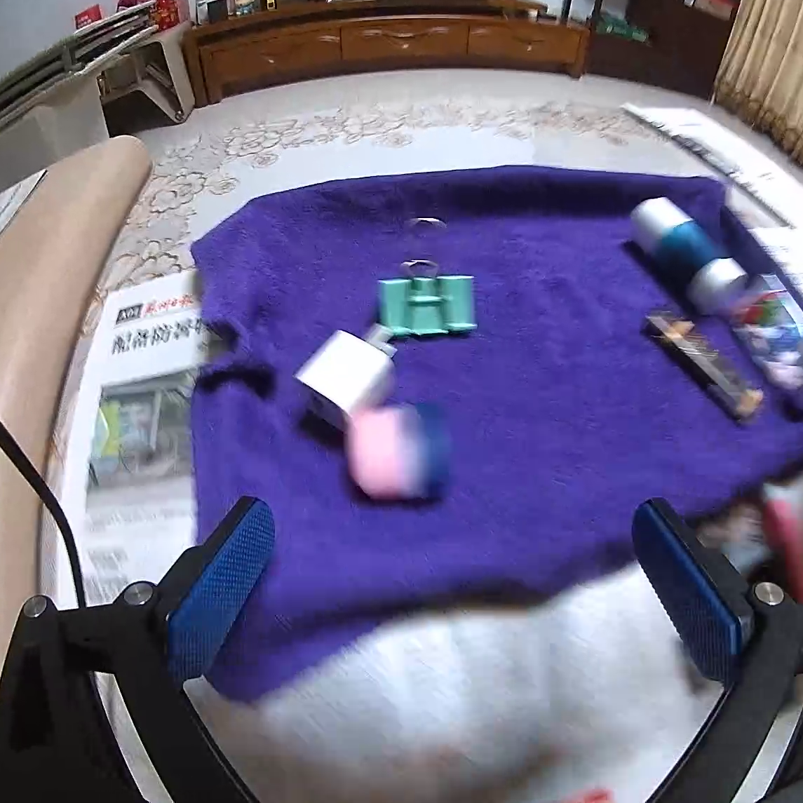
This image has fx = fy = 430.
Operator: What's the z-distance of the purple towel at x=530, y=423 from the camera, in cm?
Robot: It's 18.3 centimeters away.
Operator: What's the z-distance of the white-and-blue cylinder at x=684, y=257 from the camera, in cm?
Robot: It's 22.1 centimeters away.
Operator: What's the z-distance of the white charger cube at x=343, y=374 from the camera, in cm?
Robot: It's 15.9 centimeters away.
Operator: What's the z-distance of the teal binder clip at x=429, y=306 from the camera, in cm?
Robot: It's 19.9 centimeters away.
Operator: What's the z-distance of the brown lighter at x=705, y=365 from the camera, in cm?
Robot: It's 19.8 centimeters away.
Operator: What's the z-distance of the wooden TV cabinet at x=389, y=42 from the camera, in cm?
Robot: It's 142.4 centimeters away.
